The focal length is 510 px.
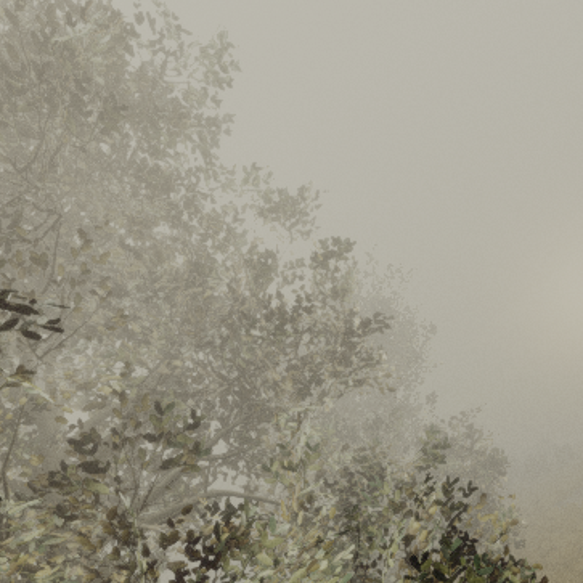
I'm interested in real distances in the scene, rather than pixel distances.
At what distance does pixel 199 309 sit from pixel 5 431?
335 centimetres

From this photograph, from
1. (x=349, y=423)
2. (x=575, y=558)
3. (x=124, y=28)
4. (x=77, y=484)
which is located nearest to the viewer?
(x=77, y=484)

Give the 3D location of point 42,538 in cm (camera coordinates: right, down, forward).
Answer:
(-228, 234, 492)

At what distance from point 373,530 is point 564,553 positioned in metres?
14.2

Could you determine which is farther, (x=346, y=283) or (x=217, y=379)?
(x=346, y=283)

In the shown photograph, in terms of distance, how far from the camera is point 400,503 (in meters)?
7.40

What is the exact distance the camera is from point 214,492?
9325 mm

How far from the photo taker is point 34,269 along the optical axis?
717cm

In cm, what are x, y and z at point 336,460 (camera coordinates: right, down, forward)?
(112, 410, 1190)

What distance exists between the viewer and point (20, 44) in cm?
692

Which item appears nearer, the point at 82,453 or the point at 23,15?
the point at 82,453

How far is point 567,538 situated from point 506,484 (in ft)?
86.1

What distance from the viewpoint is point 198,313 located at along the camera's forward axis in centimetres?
929

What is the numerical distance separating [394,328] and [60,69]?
17340mm

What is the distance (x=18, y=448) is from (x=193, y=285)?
3663mm

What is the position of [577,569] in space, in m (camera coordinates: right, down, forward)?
(8.99, 8.76, 14.06)

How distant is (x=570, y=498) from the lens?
28.2 metres

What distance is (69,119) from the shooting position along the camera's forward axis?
23.6 feet

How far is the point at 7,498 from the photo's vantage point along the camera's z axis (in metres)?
5.31

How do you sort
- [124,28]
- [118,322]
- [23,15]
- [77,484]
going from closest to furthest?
[77,484] → [118,322] → [124,28] → [23,15]

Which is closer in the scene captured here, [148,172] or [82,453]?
[82,453]

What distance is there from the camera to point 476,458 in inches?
770

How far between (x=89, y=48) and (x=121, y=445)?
536cm
